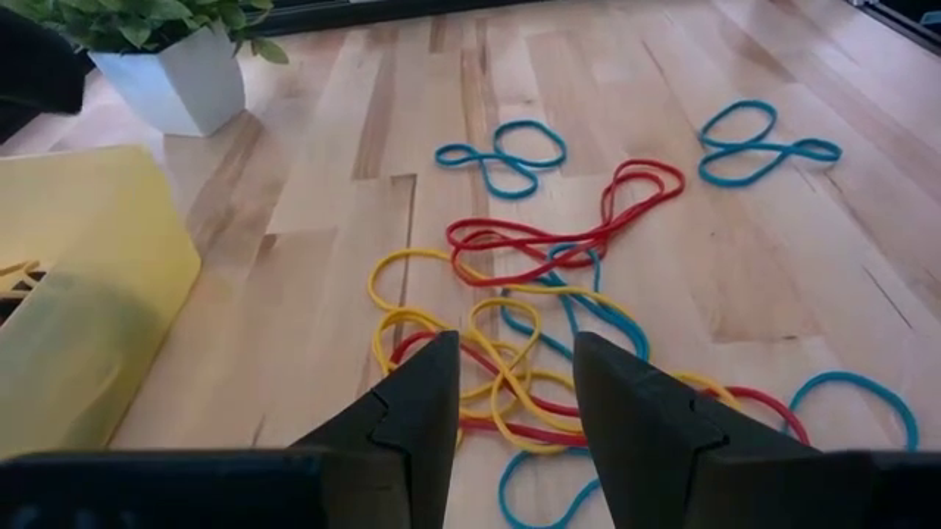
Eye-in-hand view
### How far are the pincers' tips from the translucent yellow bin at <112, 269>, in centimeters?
18.2

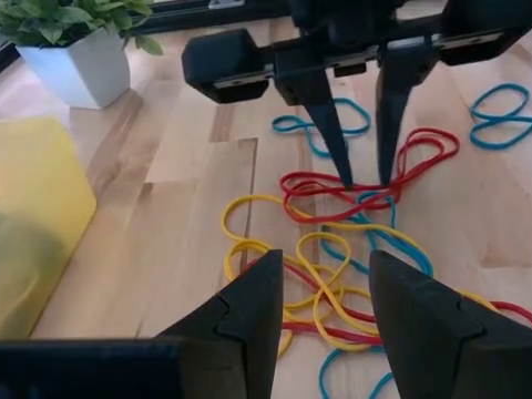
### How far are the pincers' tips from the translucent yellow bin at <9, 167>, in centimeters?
26.2

